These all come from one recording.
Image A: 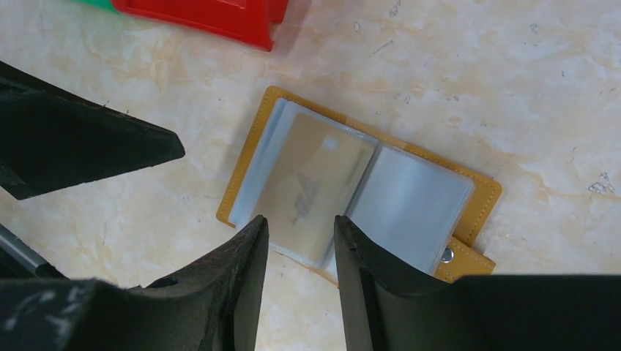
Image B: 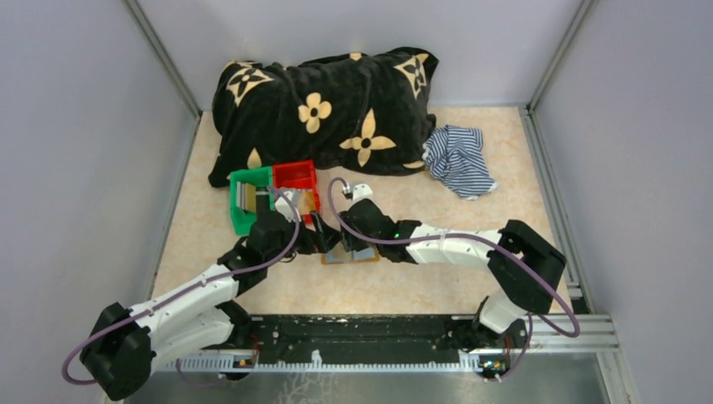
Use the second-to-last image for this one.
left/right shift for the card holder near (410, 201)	Right: 6.2cm
